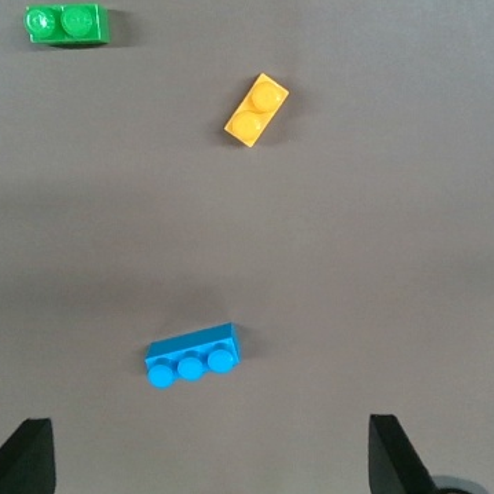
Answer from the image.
1. How far in the gripper's pointing direction does the yellow block @ (266,95) lie beyond the fingertips?
13 in
2. Straight-line distance, gripper fingertips to the green two-stud brick @ (68,22)?
16 in
3. Find the left/right offset of the yellow block @ (266,95) relative to the tips of the gripper.
1 in to the right
